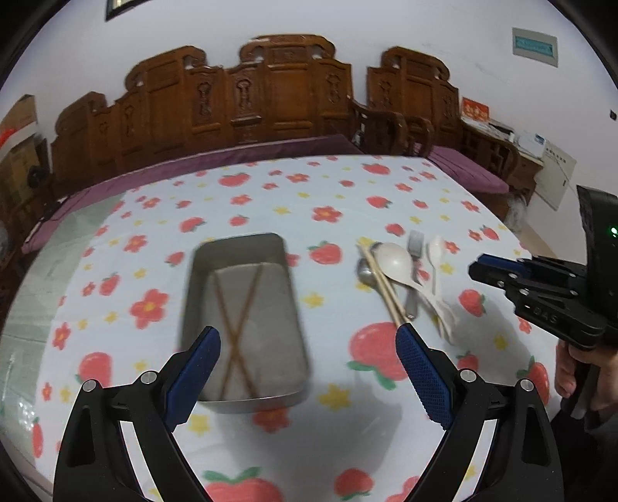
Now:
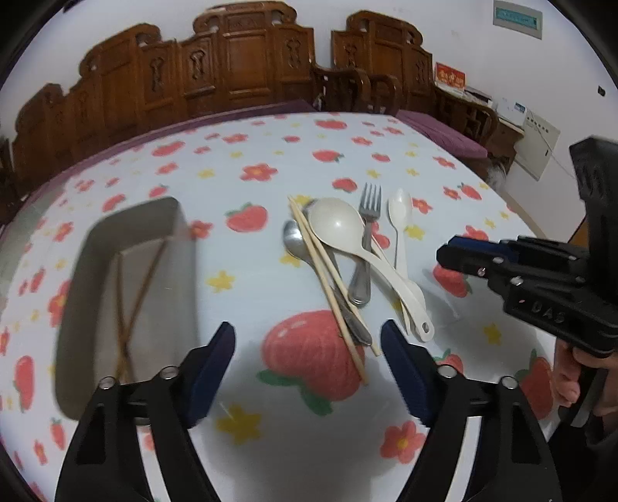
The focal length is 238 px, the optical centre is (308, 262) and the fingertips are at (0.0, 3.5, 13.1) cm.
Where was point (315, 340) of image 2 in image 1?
[384, 341]
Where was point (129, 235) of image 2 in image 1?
[227, 258]
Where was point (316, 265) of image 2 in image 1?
[382, 291]
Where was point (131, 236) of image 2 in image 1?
[228, 259]
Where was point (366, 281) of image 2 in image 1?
[415, 304]
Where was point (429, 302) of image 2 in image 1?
[456, 318]
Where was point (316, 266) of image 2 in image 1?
[382, 292]
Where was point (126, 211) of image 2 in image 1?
[230, 239]
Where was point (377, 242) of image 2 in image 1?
[421, 276]
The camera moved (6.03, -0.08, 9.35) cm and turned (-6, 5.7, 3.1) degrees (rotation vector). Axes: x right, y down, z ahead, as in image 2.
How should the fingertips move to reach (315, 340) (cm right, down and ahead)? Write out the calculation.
In image 1: (384, 341)
Lens distortion: too large to triangulate
Depth: about 18.0 cm
Right of the camera: about 0.5 cm
Down from the camera: about 6.2 cm
Offset = (right, down, depth) - fingertips = (0.5, 6.2, 18.0) - (0.0, 3.5, 13.1) = (0.5, 2.7, 4.9) cm
If I closed now, would that point be between the fingertips? no
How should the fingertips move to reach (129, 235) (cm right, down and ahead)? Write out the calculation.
In image 1: (227, 258)
Lens distortion: too large to triangulate
Depth: about 21.4 cm
Right of the camera: about -20.4 cm
Down from the camera: about -3.1 cm
Offset = (right, down, depth) - fingertips = (-20.4, -3.1, 21.4) - (0.0, 3.5, 13.1) = (-20.4, -6.6, 8.3) cm
If I closed now, would that point be between the fingertips? no
